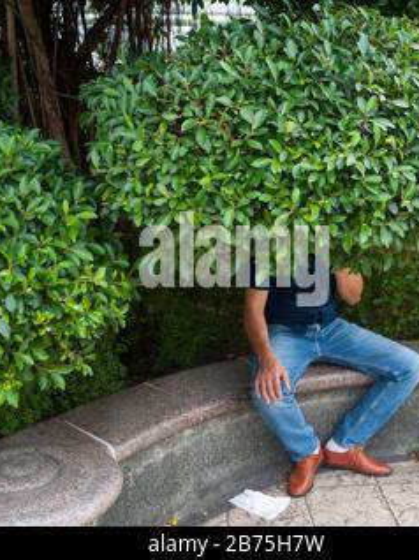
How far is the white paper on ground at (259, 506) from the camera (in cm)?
328.5
